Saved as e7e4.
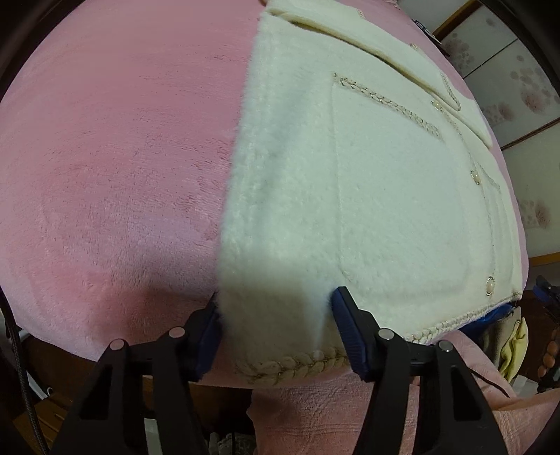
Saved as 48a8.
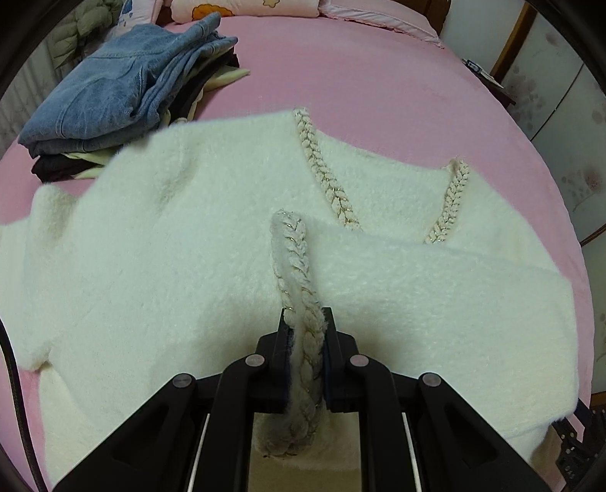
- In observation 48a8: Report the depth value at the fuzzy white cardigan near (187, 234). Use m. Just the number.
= 0.143
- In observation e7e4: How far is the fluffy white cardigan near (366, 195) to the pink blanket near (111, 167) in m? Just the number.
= 0.165
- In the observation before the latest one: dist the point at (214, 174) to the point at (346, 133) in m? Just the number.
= 0.100
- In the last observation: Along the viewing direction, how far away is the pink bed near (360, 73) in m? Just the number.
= 0.315
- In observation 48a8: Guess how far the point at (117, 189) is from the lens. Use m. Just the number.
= 0.148
